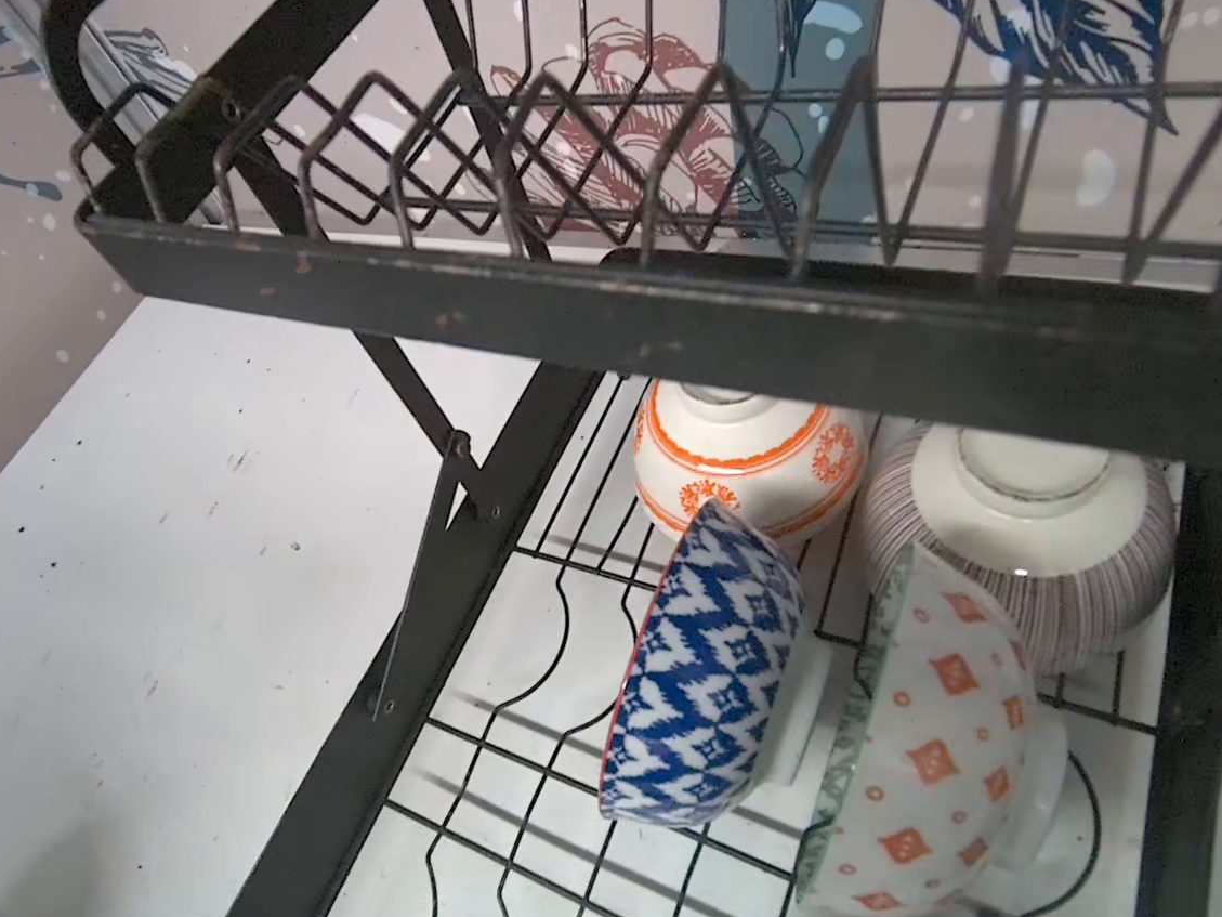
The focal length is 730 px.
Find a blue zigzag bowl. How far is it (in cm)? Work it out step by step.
Position in the image: (704, 672)
Opposite edges: (654, 825), (776, 548)
Apparent size = sqrt((776 - 654)^2 + (825 - 548)^2) = 303 px
Physical size: about 9.4 cm
Distance = focal length * physical size / apparent size = 730 * 9.4 / 303 = 22.6 cm
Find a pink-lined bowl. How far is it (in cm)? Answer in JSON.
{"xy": [1032, 550], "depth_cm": 25.1}
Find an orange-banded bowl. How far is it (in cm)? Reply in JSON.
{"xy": [750, 458], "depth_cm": 30.4}
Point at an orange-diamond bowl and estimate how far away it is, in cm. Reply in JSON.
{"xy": [936, 764], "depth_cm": 18.7}
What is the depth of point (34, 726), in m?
0.437
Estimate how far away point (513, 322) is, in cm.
11.9
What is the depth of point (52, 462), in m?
0.567
